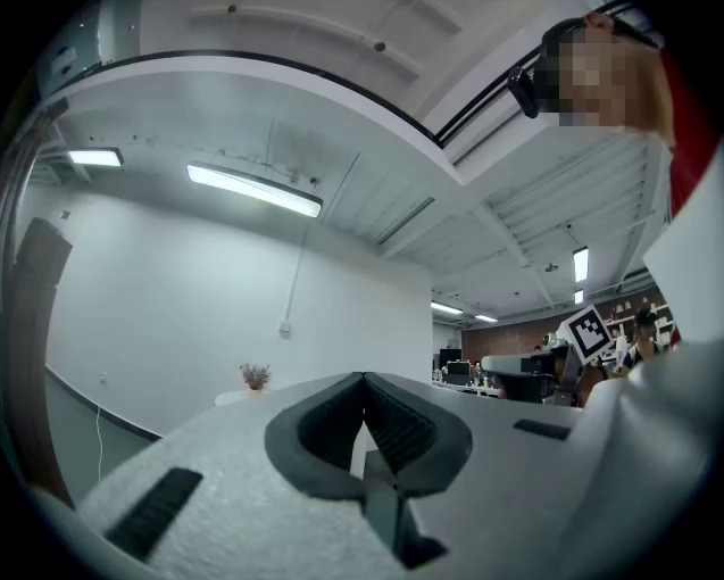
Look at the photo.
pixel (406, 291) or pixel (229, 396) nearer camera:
Pixel (229, 396).
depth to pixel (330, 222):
2.0 m.
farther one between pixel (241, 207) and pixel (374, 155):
Pixel (241, 207).
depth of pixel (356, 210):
1.8 m.
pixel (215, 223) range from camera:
1.4 m.
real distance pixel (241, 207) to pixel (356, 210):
1.3 m.
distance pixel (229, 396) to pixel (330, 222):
2.0 m.
